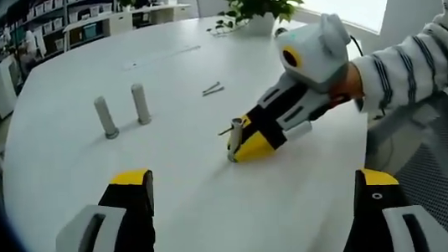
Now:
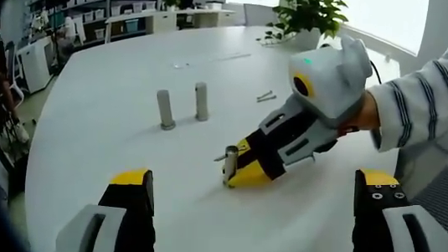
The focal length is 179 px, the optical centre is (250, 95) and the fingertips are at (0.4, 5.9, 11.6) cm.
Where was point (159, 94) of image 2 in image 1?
[97, 102]
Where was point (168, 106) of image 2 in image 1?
[107, 113]
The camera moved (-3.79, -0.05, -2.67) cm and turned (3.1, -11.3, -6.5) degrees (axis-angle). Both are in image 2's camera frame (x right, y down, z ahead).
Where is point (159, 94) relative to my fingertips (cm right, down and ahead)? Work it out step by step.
In image 1: (97, 102)
Lens distortion: too large to triangulate
Depth by eye ~ 24.2 cm
Right of the camera ~ -13.7 cm
Down from the camera ~ -0.2 cm
From the fingertips = (right, down, depth) - fingertips = (-13.7, -0.2, 24.2) - (0.4, 5.9, 11.6) = (-14.1, -6.1, 12.6) cm
Between the fingers? no
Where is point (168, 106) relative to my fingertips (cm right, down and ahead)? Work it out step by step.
In image 1: (107, 113)
Lens distortion: too large to triangulate
Depth by eye ~ 25.5 cm
Right of the camera ~ -12.7 cm
Down from the camera ~ 1.7 cm
From the fingertips = (right, down, depth) - fingertips = (-12.7, 1.7, 25.5) - (0.4, 5.9, 11.6) = (-13.1, -4.2, 13.9) cm
Between the fingers? no
